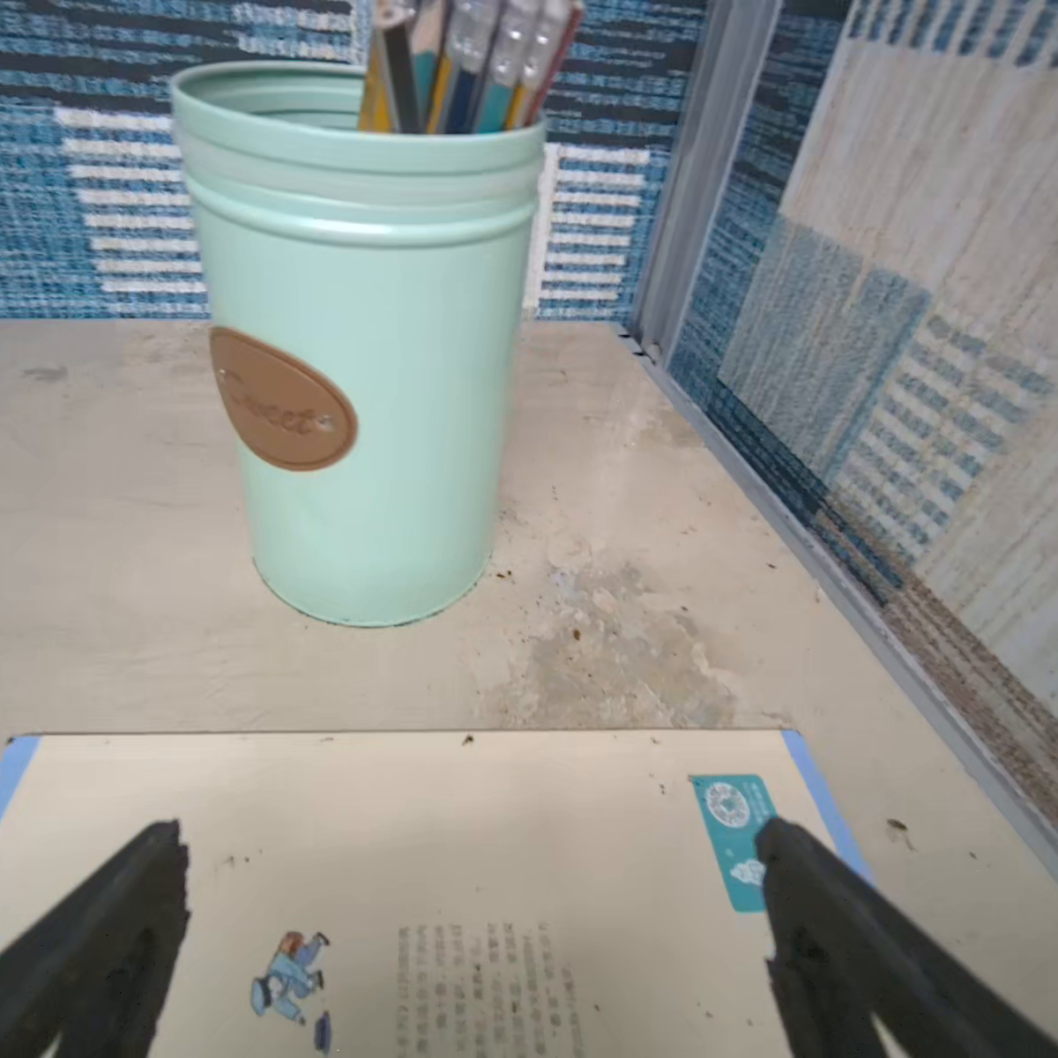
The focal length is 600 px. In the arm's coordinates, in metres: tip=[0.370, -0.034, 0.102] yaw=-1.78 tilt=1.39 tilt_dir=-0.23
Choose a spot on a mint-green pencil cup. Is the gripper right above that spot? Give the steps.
Mint-green pencil cup: pixel (369, 367)
Going straight down, the gripper lands at: (444, 1035)
Offset right in the picture: about -0.033 m
Offset up in the picture: about 0.113 m
Picture right, in the arm's axes = (cos(yaw), sin(yaw)) = (cos(-1.78), sin(-1.78)) = (-0.208, -0.978)
Picture up, in the arm's axes = (-sin(yaw), cos(yaw)) = (0.978, -0.208)
Move = offset right * picture right + offset up * picture up = -0.033 * (-0.208, -0.978) + 0.113 * (0.978, -0.208) = (0.117, 0.009) m
Goal = tip + move = (0.370, -0.034) + (0.117, 0.009) = (0.487, -0.025) m
Distance to move = sqrt(0.117^2 + 0.009^2) = 0.117 m
Lined up (within 0.02 m)? 0.117 >= 0.02, so no
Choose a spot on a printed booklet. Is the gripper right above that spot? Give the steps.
Printed booklet: pixel (415, 796)
Going straight down, the gripper lands at: (444, 1035)
Offset right in the picture: about -0.012 m
Offset up in the picture: about 0.055 m
Picture right, in the arm's axes = (cos(yaw), sin(yaw)) = (cos(-1.78), sin(-1.78)) = (-0.208, -0.978)
Picture up, in the arm's axes = (-sin(yaw), cos(yaw)) = (0.978, -0.208)
Move = offset right * picture right + offset up * picture up = -0.012 * (-0.208, -0.978) + 0.055 * (0.978, -0.208) = (0.056, 0.000) m
Goal = tip + move = (0.370, -0.034) + (0.056, 0.000) = (0.426, -0.034) m
Distance to move = sqrt(0.056^2 + 0.000^2) = 0.056 m
Lined up (within 0.02 m)? 0.056 >= 0.02, so no
